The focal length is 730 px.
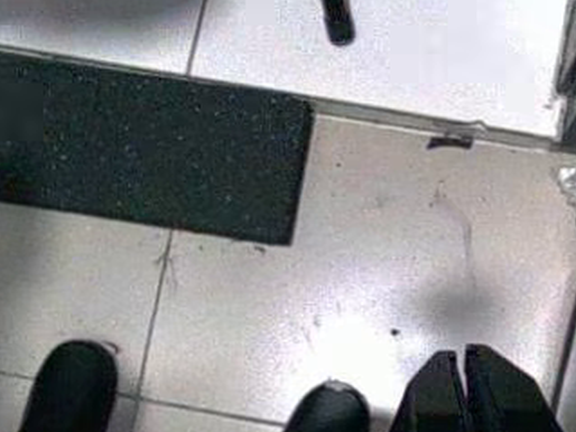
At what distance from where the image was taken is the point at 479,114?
24.23 inches

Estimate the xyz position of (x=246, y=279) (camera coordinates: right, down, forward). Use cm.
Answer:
(-3.6, 5.7, 66.2)

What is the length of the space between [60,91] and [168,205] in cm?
14.2

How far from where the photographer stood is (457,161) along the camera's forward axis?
64.9cm

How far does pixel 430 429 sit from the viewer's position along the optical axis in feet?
0.266

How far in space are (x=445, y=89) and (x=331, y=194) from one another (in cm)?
13.6

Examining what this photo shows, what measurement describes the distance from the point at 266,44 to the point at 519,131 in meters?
0.233

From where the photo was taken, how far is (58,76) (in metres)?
0.692

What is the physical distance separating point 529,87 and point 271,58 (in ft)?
0.738

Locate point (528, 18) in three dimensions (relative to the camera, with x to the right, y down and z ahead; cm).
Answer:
(20.8, -17.0, 62.3)

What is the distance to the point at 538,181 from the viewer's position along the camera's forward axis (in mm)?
633

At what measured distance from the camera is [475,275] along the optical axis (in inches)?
24.66

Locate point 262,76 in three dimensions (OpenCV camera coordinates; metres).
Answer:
(-0.020, -0.120, 0.657)

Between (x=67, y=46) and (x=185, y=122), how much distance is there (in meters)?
0.127

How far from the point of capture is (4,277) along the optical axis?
2.284 ft

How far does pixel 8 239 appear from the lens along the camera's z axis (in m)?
0.703

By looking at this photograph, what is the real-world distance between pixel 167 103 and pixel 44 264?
183 millimetres

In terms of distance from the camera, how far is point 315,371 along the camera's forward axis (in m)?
0.635
